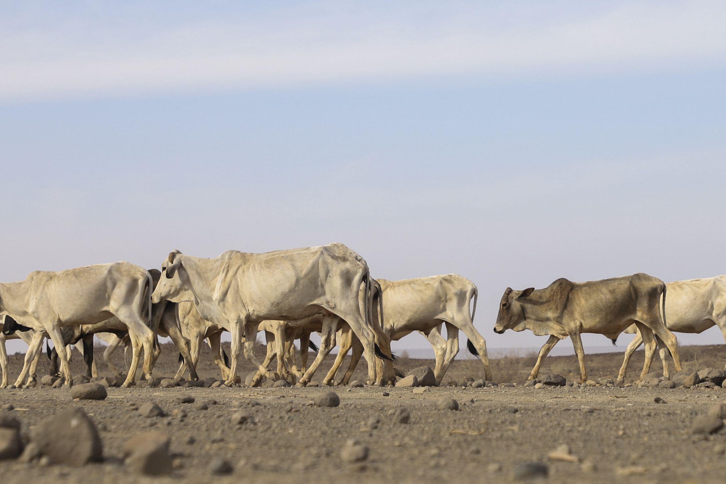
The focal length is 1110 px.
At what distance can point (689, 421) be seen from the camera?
1004 cm

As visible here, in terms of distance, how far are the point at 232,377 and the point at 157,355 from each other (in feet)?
17.8

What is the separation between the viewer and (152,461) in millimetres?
6537

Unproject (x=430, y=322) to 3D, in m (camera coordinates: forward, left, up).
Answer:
(24.21, -1.49, -1.77)

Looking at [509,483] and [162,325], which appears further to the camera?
[162,325]

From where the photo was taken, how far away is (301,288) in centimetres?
2056

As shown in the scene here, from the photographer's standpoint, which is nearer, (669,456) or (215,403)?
(669,456)

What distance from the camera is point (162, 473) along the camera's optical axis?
21.6 feet

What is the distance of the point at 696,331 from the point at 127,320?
13530mm

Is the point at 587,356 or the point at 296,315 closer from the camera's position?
the point at 296,315

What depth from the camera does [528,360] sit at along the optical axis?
127 ft

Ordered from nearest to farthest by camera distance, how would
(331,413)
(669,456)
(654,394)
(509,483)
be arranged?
(509,483) < (669,456) < (331,413) < (654,394)

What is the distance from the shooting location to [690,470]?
22.6 ft

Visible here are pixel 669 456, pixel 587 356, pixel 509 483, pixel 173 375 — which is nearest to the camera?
pixel 509 483

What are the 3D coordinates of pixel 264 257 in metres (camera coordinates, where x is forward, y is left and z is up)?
(21.07, 1.84, -0.30)

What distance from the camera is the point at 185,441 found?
8.35m

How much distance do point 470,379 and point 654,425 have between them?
18.9 metres

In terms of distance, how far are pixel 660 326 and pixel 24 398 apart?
1388 cm

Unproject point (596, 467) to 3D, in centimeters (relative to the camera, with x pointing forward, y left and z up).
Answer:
(694, -147, -143)

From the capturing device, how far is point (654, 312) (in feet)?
76.9

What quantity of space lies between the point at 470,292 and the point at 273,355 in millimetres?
4810

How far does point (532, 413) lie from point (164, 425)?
3543 millimetres

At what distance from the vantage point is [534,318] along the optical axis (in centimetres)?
2533
